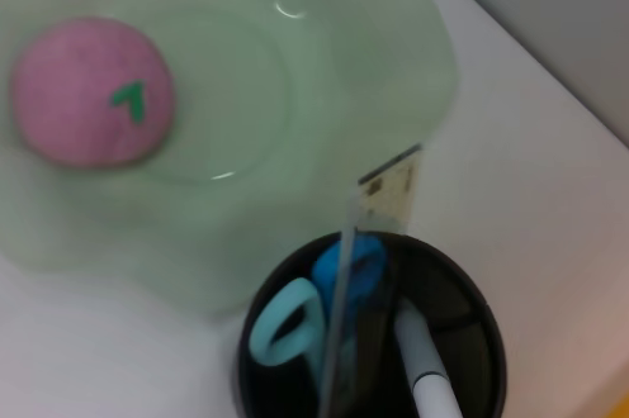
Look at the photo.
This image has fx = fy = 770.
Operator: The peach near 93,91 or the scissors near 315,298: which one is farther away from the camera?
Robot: The peach.
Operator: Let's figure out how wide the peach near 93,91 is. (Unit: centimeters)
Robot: 6.6cm.
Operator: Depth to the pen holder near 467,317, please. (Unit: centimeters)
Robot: 24.6cm.
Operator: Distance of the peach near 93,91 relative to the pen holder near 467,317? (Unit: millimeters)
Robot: 165mm.
